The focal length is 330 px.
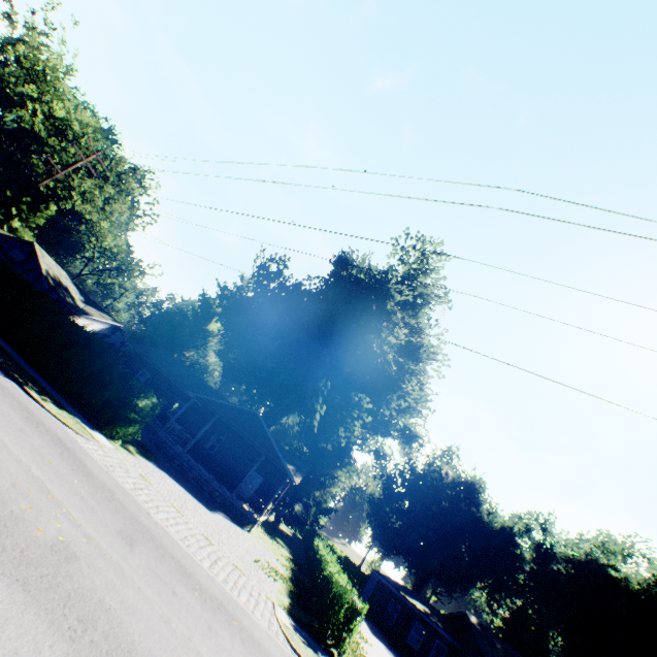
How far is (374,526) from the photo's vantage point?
49602mm

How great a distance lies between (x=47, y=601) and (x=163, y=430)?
73.2 ft

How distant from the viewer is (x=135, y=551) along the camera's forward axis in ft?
29.3

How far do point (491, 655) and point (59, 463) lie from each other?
31268mm

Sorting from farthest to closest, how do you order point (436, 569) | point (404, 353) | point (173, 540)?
point (436, 569) > point (404, 353) > point (173, 540)

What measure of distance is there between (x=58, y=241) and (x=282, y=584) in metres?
87.3

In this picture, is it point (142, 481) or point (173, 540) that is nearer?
point (173, 540)

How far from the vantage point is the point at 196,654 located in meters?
7.06

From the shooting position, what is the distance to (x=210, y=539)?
15.0m

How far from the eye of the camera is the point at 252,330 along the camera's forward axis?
3761 centimetres

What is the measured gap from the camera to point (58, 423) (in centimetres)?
1316

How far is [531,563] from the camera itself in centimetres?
4057

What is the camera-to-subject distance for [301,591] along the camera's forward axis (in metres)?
19.6

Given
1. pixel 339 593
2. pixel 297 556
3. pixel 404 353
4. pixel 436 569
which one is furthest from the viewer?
pixel 436 569

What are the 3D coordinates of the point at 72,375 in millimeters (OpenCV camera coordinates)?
(-13748, 2561, 17712)

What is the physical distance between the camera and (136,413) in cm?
1761

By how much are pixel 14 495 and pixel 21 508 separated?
448 millimetres

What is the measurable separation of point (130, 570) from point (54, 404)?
10180 mm

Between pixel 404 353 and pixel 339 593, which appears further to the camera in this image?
pixel 404 353

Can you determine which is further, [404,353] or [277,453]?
[404,353]

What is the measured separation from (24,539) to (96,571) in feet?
5.31

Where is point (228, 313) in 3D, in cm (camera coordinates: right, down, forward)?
(-1250, -190, 4119)

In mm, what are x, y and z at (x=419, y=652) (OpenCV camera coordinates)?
(7393, 26420, 26943)
